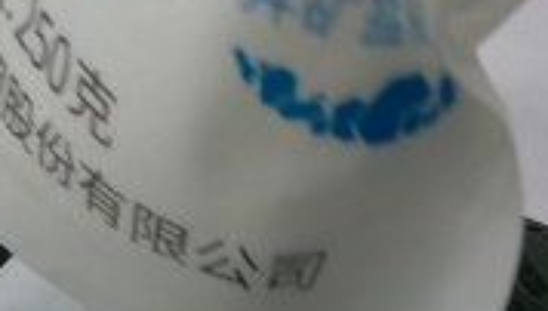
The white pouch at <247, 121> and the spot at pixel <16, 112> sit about 2.9 cm from each other.
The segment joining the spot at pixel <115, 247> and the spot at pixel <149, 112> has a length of 1.6 cm.
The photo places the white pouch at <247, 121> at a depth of 6.0 cm.
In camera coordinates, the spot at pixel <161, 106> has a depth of 6.3 cm.
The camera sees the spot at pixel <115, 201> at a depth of 6.9 cm.
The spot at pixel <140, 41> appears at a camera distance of 6.3 cm.
